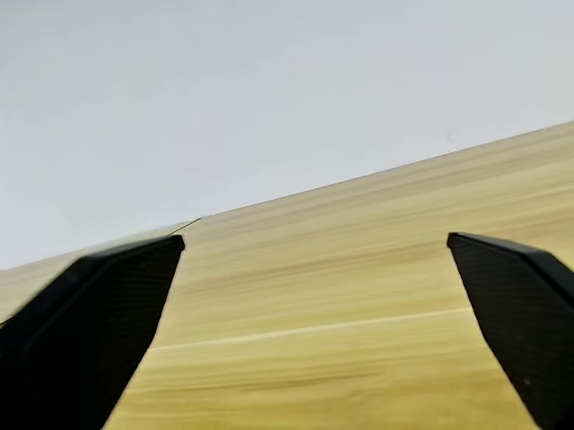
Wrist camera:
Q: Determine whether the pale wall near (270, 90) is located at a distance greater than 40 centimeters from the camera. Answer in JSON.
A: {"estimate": true}
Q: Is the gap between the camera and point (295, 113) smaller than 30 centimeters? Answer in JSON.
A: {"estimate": false}
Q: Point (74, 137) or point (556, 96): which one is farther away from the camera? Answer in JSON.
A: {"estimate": "point (74, 137)"}
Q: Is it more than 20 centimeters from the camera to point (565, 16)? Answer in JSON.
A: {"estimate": true}
